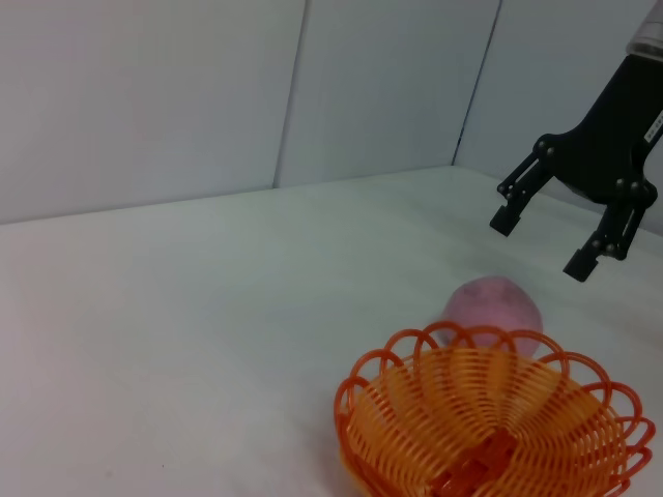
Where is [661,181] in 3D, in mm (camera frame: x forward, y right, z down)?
(760, 402, -84)

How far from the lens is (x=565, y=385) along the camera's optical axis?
1.112 feet

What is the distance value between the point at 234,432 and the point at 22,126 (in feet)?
0.890

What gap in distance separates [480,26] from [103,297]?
1.955 ft

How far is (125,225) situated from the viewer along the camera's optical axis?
19.34 inches

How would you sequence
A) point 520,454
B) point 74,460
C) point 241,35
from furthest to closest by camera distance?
point 241,35
point 520,454
point 74,460

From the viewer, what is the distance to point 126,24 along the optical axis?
1.486 ft

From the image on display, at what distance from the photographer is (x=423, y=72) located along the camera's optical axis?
0.734m

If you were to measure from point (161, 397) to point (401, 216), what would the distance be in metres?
0.384

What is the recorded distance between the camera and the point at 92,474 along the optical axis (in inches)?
10.13

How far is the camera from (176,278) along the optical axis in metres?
0.427

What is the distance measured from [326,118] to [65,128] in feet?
0.897

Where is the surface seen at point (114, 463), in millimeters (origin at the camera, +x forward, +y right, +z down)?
(265, -87, 88)

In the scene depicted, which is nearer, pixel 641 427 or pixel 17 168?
pixel 641 427

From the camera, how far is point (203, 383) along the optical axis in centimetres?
32.6

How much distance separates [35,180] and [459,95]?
543 mm

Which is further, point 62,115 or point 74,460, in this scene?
point 62,115

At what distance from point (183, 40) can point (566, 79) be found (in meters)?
0.500

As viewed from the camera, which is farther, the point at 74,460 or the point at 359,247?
the point at 359,247

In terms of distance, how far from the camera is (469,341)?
348 millimetres

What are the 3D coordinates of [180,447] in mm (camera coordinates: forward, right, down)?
(281, -63, 87)

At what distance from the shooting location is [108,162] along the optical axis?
491 mm

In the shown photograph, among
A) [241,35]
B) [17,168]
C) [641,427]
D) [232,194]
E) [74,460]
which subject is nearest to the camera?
[74,460]
